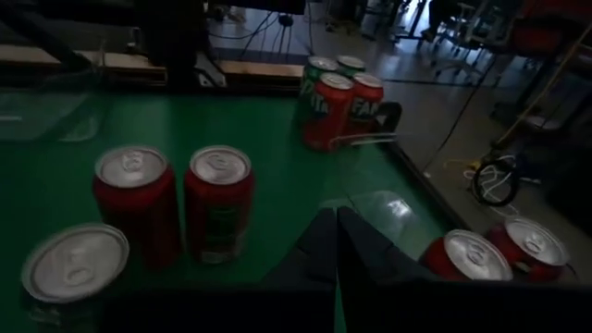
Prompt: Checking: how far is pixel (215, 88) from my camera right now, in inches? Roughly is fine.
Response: 24 inches.

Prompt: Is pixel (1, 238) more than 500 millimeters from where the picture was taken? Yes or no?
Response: No.

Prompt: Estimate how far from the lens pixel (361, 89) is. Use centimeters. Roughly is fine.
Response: 49 centimeters.

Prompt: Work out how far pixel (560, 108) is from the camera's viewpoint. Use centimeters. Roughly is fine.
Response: 311 centimeters.

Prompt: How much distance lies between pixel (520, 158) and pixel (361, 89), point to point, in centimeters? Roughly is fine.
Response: 234 centimeters.

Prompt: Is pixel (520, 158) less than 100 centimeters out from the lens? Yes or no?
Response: No.

